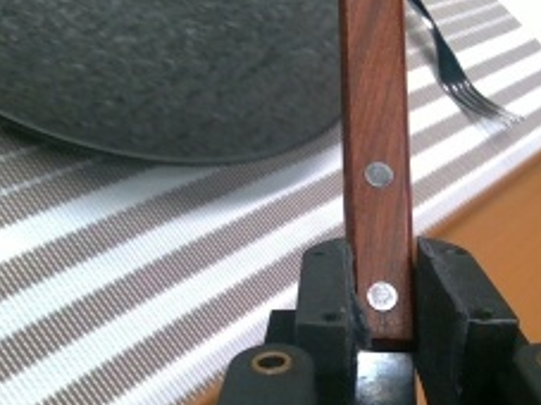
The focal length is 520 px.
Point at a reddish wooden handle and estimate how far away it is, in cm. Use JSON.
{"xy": [375, 127], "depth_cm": 10.3}
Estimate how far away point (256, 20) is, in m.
0.245
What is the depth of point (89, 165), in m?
0.191
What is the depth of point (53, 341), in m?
0.160
